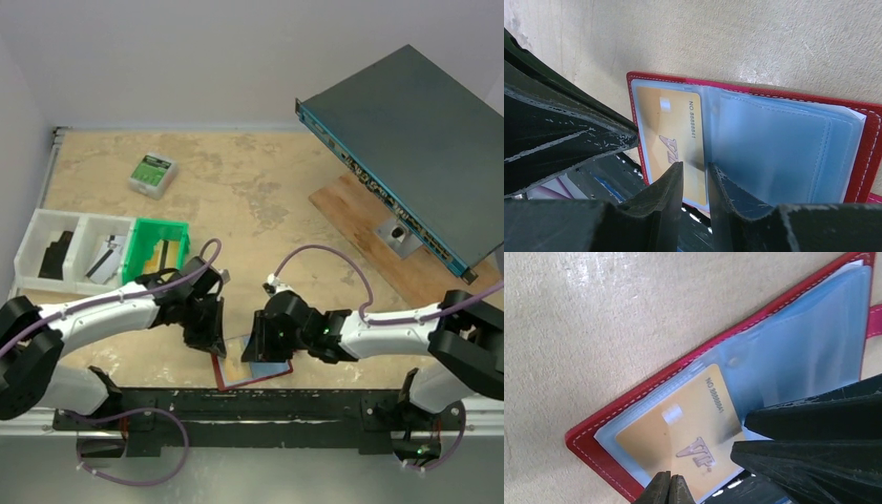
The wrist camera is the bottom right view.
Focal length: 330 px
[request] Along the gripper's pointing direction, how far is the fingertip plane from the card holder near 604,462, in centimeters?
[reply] 0.7
